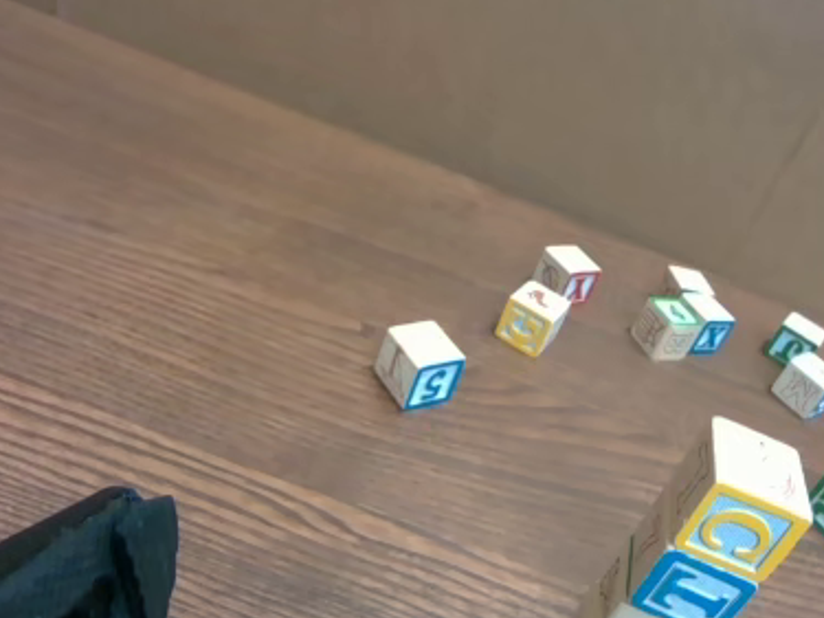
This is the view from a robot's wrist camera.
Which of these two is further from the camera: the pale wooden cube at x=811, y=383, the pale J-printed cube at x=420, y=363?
The pale wooden cube.

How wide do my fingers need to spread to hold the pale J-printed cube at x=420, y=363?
38 millimeters.

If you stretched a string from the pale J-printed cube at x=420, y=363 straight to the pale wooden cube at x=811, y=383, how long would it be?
279 millimeters.

